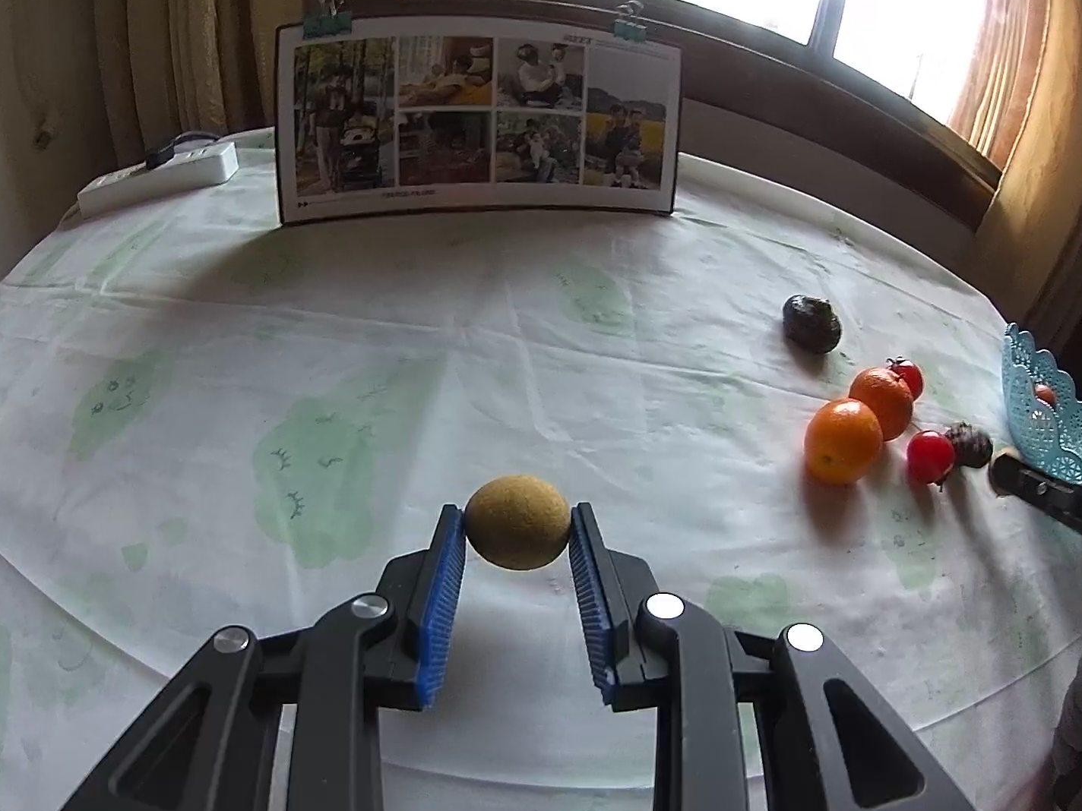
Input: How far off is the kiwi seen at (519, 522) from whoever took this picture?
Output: 109 mm
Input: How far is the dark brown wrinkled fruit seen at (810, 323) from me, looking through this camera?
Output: 235 mm
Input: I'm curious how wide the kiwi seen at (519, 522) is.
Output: 26 mm
